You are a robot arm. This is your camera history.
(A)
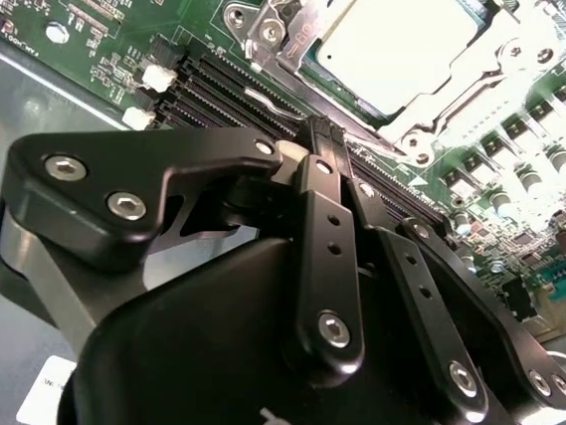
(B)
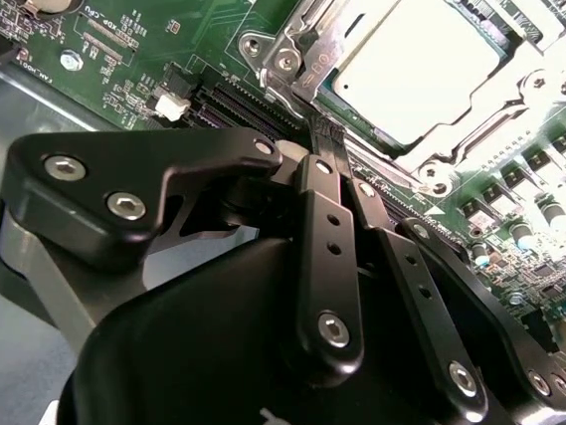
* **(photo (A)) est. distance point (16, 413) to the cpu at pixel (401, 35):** 15.5 cm
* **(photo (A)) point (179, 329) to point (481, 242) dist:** 18.3 cm
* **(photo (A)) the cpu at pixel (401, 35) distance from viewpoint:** 13.2 cm
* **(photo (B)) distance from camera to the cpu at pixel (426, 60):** 12.7 cm
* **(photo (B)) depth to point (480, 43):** 12.2 cm
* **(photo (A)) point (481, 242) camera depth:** 20.2 cm
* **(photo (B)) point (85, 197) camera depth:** 7.1 cm
